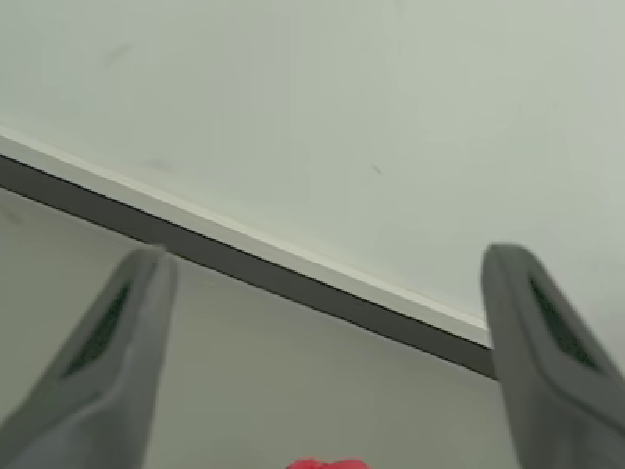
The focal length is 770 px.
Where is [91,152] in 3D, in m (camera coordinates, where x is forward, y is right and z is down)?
(0.778, -0.225, -0.084)

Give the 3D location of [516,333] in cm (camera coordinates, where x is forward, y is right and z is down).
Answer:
(9.2, 2.4, 1.2)

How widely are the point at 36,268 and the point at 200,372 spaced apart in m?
0.190

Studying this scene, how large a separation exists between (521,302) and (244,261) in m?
0.763

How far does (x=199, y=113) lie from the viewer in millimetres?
748

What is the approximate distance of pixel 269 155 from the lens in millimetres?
773

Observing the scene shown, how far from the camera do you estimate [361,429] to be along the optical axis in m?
0.788

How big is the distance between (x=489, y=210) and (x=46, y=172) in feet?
1.512

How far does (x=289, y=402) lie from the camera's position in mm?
770

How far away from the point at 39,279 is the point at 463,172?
17.00 inches

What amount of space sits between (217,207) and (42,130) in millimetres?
193

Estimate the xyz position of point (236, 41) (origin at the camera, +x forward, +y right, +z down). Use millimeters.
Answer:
(703, -70, -179)

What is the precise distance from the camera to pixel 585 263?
839 millimetres

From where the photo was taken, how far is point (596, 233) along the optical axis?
2.674 ft

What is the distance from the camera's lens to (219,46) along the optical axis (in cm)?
70.5

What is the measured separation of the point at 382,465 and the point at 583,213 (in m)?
0.332

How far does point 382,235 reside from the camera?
829 mm

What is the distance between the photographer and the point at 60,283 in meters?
0.748
